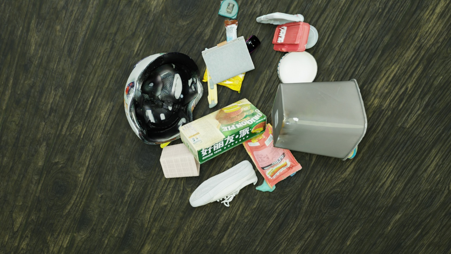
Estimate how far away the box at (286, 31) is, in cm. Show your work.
Endpoints: (259, 22), (306, 22)
Actual size ≈ 13.1 cm
Apparent size = 306 − 259 = 47 px
Focal length ≈ 320 px
Depth = focal length × actual size ÷ apparent size = 320 × 13.1 ÷ 47 = 89.2 cm
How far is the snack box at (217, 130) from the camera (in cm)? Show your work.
Endpoints: (187, 147), (260, 110)
Actual size ≈ 24.2 cm
Apparent size = √((260 − 187)² + (147 − 110)²) = 82 px
Depth = focal length × actual size ÷ apparent size = 320 × 24.2 ÷ 82 = 94.4 cm
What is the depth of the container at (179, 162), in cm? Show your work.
Endpoints: (160, 163), (199, 164)
Actual size ≈ 12.7 cm
Apparent size = √((199 − 160)² + (164 − 163)²) = 39 px
Depth = focal length × actual size ÷ apparent size = 320 × 12.7 ÷ 39 = 104.2 cm
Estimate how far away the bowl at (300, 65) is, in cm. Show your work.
Endpoints: (277, 67), (317, 67)
Actual size ≈ 12.4 cm
Apparent size = 317 − 277 = 40 px
Depth = focal length × actual size ÷ apparent size = 320 × 12.4 ÷ 40 = 99.2 cm
